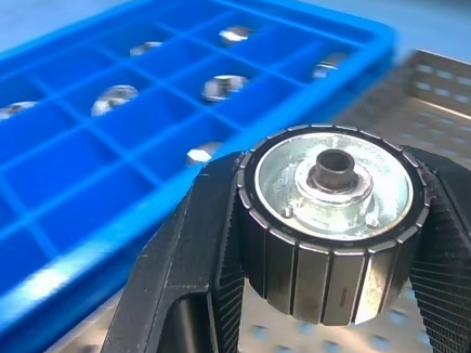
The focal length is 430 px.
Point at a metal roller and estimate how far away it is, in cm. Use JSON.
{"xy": [334, 200], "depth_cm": 7.2}
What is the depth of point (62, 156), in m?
0.27
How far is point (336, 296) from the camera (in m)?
0.07
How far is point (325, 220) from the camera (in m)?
0.07
